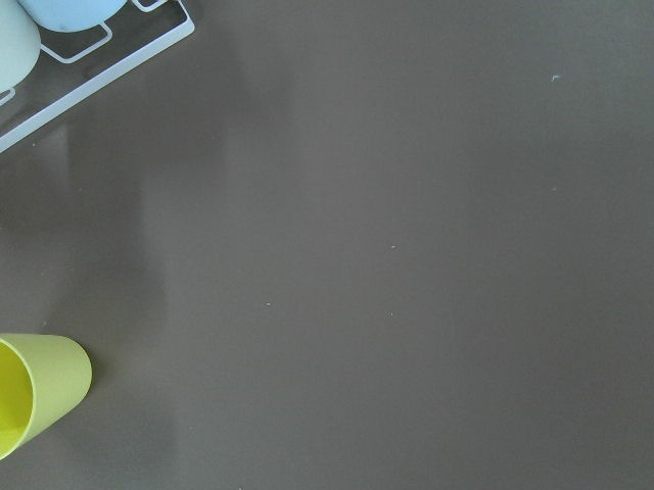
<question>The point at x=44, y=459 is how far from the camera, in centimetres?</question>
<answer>Maybe 35.4 cm.</answer>
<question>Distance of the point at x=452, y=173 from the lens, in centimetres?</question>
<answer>Close to 35.7 cm.</answer>
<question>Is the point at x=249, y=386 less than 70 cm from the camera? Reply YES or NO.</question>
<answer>YES.</answer>
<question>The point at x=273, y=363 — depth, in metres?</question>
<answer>Estimated at 0.352 m.</answer>
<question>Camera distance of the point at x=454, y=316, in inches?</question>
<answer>13.7 in.</answer>
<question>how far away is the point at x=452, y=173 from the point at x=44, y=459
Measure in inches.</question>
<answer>Best guess: 14.8 in.</answer>
